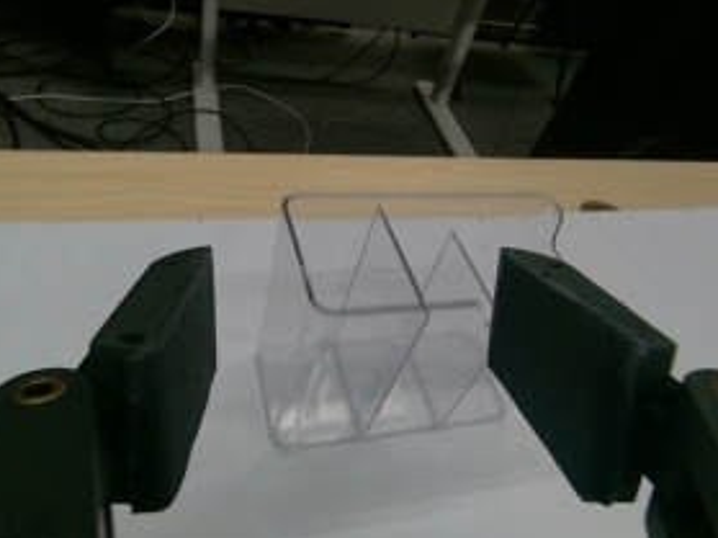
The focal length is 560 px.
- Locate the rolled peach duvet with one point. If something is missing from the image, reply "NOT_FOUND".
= NOT_FOUND
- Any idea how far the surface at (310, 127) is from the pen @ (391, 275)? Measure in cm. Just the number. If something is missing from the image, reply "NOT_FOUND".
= NOT_FOUND
